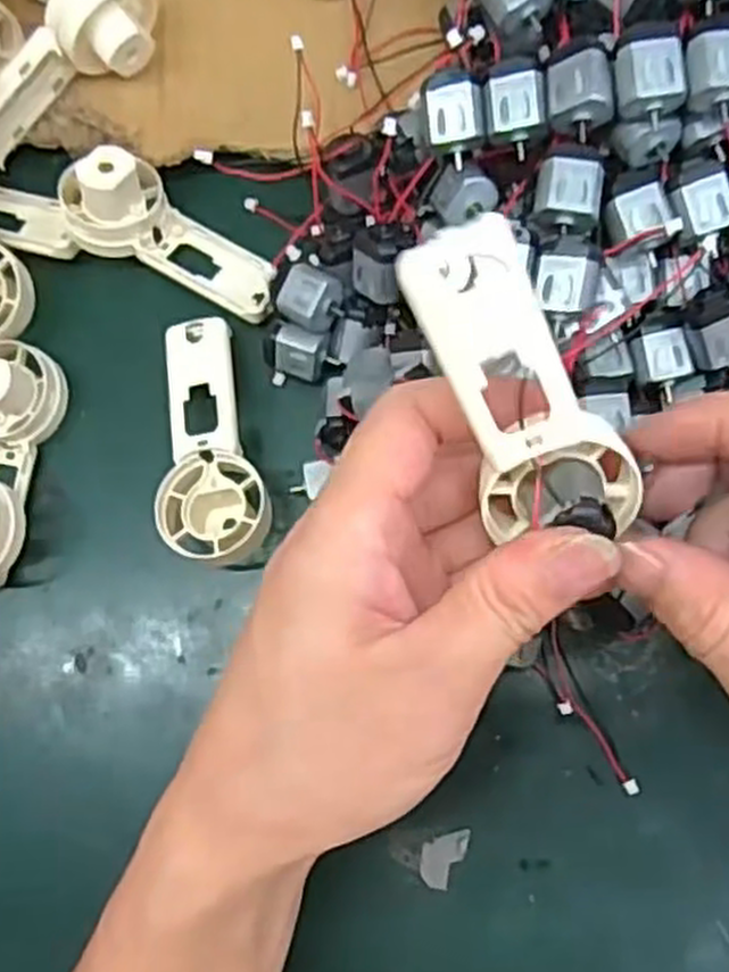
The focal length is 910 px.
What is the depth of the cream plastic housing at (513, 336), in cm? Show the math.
Endpoints: (493, 214), (607, 537)
True size ≈ 7.9 cm
Size in the image = sqrt((607 - 493)^2 + (537 - 214)^2) = 343 px
Depth = focal length * true size / size in the image = 910 * 7.9 / 343 = 21.0 cm
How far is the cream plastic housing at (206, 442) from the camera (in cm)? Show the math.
Endpoints: (214, 316), (212, 565)
True size ≈ 9.2 cm
Size in the image = sqrt((214 - 212)^2 + (565 - 316)^2) = 249 px
Depth = focal length * true size / size in the image = 910 * 9.2 / 249 = 33.6 cm
